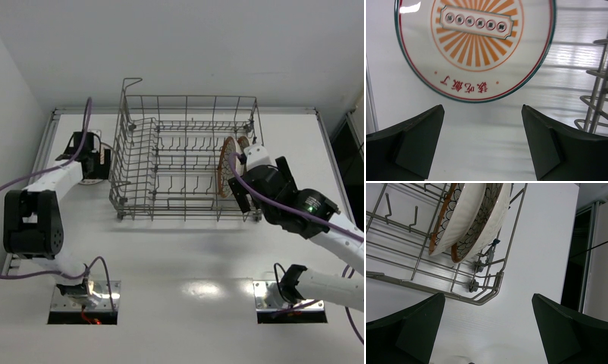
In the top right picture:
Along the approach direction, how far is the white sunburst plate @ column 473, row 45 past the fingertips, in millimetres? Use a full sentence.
The white sunburst plate @ column 473, row 45 lies ahead of the gripper tips, along the gripper axis, by 91mm.
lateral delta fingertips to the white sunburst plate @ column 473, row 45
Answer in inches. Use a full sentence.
The lateral move that lines the hand up with the white sunburst plate @ column 473, row 45 is 0.5in left.
